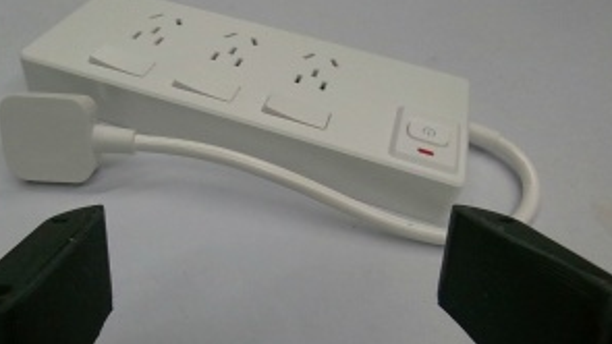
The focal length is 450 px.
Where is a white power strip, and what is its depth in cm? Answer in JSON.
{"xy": [343, 115], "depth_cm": 20.4}
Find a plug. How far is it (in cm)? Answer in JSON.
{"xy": [52, 133], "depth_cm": 18.1}
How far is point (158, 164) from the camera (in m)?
0.21
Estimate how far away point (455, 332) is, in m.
0.17
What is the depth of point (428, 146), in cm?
19.2
